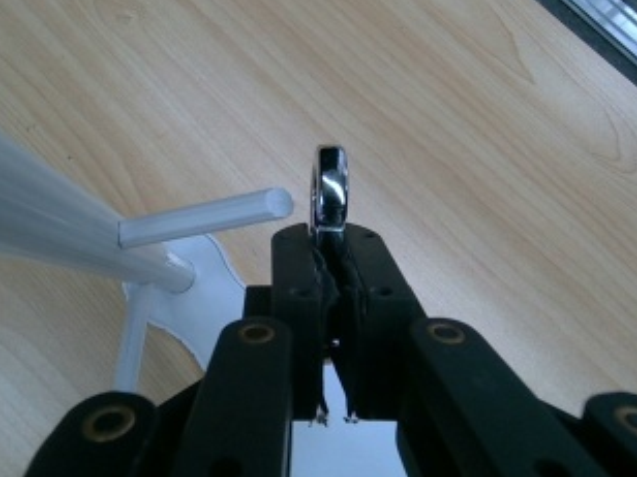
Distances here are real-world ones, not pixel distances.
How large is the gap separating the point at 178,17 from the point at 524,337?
0.944 feet

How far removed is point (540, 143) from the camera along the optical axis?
11.38 inches

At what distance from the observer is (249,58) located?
10.99 inches

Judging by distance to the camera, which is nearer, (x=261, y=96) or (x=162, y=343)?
(x=162, y=343)

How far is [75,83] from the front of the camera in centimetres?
26.7

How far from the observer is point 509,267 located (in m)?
0.275

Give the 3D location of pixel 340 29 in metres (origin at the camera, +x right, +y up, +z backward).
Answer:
(0.013, 0.134, -0.288)

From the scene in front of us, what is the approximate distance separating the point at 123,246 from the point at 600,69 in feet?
1.038

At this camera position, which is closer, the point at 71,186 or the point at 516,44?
the point at 71,186

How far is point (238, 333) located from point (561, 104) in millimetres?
295

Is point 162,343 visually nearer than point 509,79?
Yes

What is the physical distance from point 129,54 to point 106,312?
16.0 centimetres

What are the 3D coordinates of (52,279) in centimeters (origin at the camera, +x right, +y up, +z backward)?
(-15.3, -2.4, -24.6)

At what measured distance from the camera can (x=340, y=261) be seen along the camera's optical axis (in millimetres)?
101

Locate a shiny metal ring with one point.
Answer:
[329, 191]

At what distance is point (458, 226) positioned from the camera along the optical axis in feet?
0.905

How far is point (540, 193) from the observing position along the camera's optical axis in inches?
11.18

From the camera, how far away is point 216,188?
0.265 m
